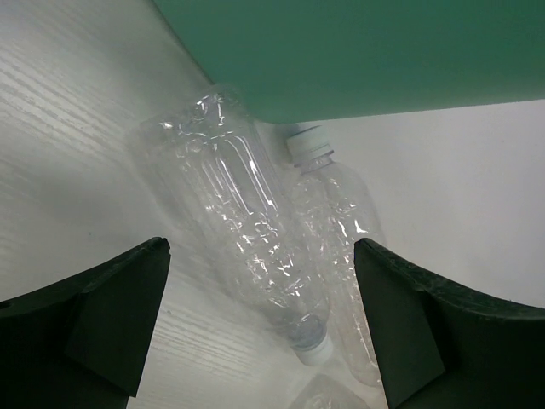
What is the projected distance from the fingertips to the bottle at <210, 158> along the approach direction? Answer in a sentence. The bottle at <210, 158> is 0.092 m ahead.
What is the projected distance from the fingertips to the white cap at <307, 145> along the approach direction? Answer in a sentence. The white cap at <307, 145> is 0.107 m ahead.
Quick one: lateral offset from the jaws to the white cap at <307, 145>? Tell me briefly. Best guess: 0.030 m right.
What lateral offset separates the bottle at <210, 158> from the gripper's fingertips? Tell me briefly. Close to 0.038 m left.
